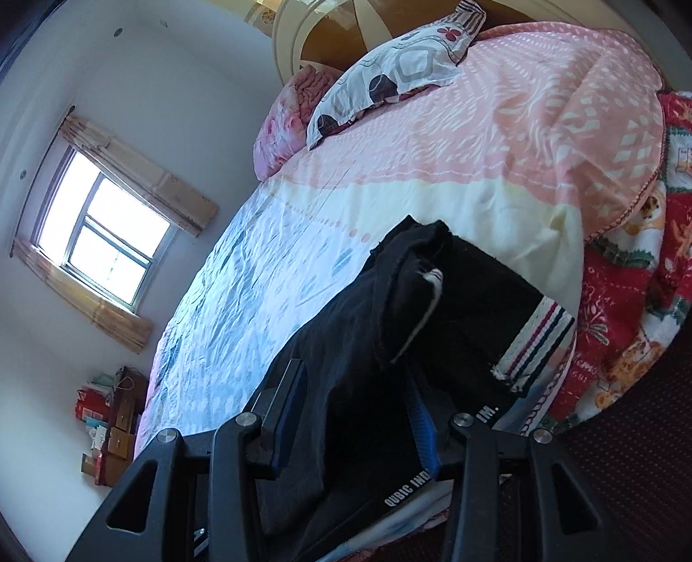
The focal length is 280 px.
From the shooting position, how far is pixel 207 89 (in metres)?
1.717

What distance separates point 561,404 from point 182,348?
0.974 metres

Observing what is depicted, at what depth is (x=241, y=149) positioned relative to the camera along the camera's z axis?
6.657 ft

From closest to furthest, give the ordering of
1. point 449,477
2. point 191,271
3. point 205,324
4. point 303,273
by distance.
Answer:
1. point 449,477
2. point 303,273
3. point 205,324
4. point 191,271

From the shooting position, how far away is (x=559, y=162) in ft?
0.312

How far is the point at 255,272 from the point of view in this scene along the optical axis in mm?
559

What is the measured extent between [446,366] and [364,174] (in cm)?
32.2

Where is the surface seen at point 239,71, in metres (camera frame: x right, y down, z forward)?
(-0.811, -1.602, 1.515)

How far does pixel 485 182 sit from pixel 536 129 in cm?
5.2

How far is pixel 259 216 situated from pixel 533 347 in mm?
859

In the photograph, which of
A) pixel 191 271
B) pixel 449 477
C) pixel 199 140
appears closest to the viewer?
pixel 449 477

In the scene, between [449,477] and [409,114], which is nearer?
[449,477]

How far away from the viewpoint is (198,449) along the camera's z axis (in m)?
0.062

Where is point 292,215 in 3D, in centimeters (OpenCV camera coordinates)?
(-11.6, -14.3, 57.9)

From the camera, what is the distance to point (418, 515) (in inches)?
3.70

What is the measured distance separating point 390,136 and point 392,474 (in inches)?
16.78

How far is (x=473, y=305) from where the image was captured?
9.7 centimetres

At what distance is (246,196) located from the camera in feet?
7.148

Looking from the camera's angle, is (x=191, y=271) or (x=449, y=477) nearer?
(x=449, y=477)

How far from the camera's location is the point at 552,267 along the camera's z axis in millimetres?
94

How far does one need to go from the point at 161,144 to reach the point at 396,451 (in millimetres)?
2559

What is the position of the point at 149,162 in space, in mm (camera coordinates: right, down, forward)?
(-1599, -988, 1666)
